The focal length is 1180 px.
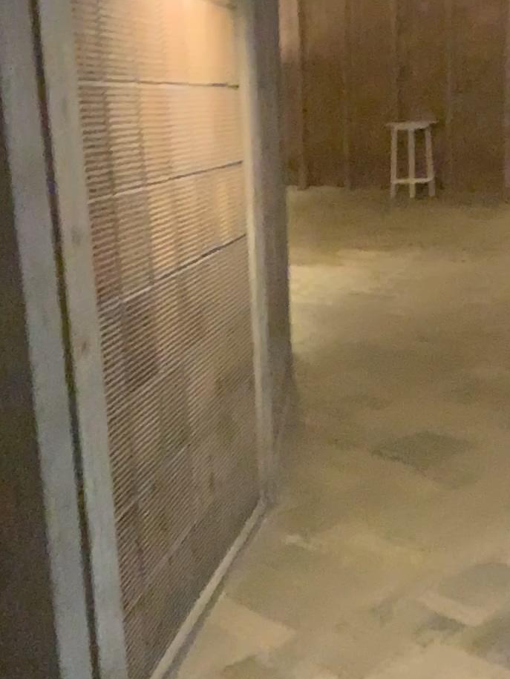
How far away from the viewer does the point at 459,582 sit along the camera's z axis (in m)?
3.75

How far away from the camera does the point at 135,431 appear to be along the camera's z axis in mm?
2999

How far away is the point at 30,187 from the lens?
7.72 feet

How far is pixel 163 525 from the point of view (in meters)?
3.22

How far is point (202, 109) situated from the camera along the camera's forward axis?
12.1ft

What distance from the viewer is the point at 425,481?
4.72 meters

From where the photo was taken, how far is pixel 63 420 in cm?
248

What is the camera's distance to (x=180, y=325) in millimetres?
3409

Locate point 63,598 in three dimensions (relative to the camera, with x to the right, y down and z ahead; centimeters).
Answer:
(-40, 54, 247)

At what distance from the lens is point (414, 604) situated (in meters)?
3.59
